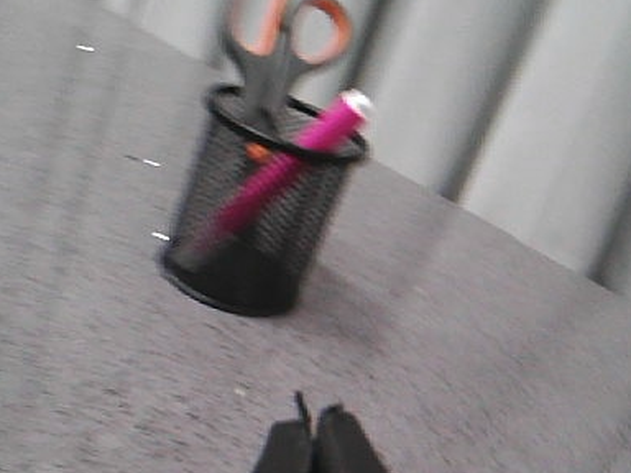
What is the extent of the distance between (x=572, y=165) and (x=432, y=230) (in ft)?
0.432

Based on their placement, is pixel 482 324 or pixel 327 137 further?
pixel 482 324

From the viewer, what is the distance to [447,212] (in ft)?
2.260

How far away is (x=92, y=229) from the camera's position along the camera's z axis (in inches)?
17.12

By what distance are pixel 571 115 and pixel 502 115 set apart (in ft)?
0.222

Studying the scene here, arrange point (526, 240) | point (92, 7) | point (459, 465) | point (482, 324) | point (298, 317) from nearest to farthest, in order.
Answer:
1. point (459, 465)
2. point (298, 317)
3. point (482, 324)
4. point (526, 240)
5. point (92, 7)

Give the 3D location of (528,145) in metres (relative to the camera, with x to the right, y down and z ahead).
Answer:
(0.180, -0.077, 0.682)

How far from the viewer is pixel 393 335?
0.449 meters

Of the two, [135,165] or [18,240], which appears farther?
[135,165]

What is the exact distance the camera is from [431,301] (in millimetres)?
515

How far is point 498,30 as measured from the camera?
2.284 feet

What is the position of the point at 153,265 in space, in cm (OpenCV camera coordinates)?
(-8.5, 1.5, 42.3)

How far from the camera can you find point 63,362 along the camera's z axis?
324mm

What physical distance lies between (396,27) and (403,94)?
67 mm

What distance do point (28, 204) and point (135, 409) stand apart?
170mm

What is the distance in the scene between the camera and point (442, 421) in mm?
386

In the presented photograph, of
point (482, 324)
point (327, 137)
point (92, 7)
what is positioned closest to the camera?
point (327, 137)

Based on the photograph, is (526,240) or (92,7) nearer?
(526,240)

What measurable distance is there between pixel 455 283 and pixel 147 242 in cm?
22.2

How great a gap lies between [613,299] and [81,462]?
0.484 m

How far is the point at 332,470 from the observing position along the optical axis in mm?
94

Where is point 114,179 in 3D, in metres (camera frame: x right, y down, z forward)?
(-0.125, -0.035, 0.502)

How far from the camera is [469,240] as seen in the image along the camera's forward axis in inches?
25.28
